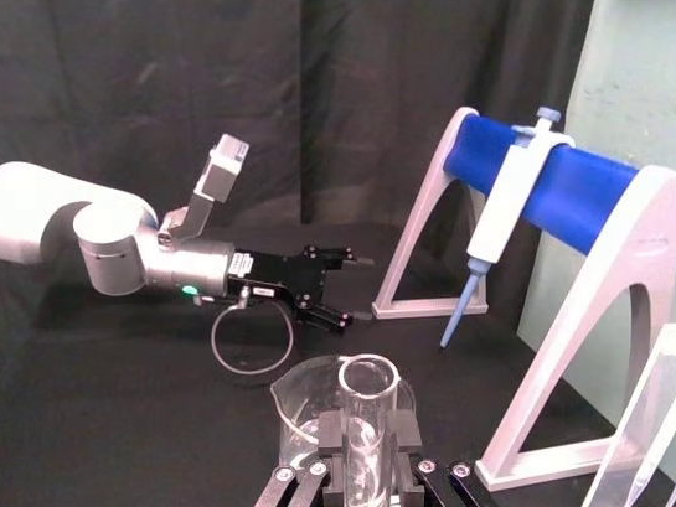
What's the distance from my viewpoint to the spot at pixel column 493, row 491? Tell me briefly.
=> Depth: 408mm.
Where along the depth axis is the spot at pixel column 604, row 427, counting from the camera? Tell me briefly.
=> Estimated at 494mm.
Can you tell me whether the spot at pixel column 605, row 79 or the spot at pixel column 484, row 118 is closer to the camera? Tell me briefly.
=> The spot at pixel column 484, row 118 sits closer.
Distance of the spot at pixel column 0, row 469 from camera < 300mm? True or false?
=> false
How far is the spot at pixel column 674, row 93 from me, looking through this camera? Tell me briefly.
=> I'd estimate 731mm.
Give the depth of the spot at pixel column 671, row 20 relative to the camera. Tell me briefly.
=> Estimated at 732mm.
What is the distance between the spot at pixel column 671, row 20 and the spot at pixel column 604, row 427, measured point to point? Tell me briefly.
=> I get 612mm.
